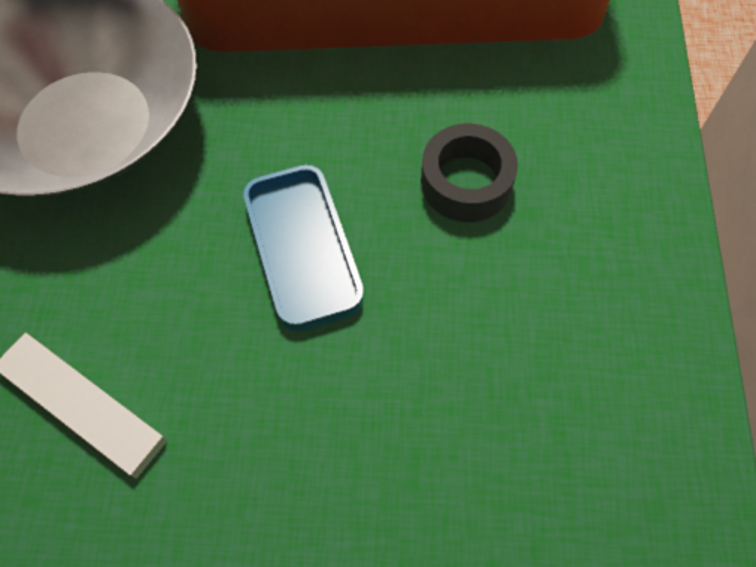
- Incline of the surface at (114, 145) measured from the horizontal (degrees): 0
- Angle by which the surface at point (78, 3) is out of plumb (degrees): 38
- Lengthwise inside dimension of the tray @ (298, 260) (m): 0.079
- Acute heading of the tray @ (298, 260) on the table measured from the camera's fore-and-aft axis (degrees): 17
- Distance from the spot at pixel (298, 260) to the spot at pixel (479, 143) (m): 0.110
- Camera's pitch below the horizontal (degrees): 65
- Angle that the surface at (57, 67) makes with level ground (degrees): 41
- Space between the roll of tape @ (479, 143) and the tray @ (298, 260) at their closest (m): 0.047
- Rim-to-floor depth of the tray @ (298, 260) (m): 0.008
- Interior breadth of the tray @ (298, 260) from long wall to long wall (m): 0.037
